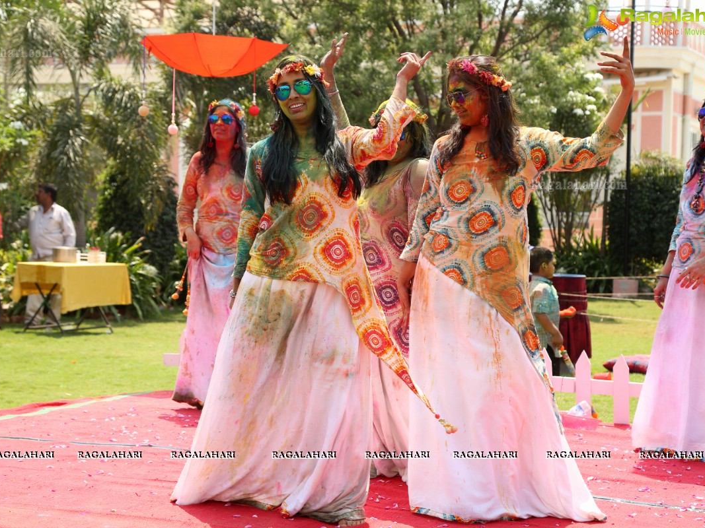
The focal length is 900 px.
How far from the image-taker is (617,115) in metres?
3.89

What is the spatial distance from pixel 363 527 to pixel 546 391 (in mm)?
1000

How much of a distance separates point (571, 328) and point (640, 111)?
69.1 ft

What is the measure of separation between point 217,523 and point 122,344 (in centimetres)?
755

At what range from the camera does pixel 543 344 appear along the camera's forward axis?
726cm

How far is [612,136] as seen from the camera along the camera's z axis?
155 inches

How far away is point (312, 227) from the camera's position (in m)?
3.99

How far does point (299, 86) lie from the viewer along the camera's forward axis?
13.1ft

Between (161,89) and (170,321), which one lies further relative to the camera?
(161,89)

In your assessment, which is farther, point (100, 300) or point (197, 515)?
point (100, 300)

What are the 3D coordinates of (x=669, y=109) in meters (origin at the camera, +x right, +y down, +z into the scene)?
(9.41, -4.60, 26.88)

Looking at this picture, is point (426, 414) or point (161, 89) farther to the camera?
point (161, 89)

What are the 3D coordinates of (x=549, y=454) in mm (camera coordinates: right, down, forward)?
(856, 829, 3938)

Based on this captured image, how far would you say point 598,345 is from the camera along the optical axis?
11.4 meters

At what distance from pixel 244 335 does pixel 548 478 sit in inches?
57.9

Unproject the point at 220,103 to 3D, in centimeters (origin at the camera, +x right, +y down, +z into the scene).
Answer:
(-98, -119, 671)

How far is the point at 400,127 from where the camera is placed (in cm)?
393

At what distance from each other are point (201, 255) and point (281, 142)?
286 cm

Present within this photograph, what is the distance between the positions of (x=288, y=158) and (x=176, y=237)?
11997mm

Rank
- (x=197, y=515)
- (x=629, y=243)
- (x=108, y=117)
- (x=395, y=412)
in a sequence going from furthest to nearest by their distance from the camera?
(x=629, y=243) > (x=108, y=117) > (x=395, y=412) > (x=197, y=515)

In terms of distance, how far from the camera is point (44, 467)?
15.4 feet

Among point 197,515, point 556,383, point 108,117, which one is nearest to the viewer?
point 197,515

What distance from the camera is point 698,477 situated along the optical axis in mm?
4892
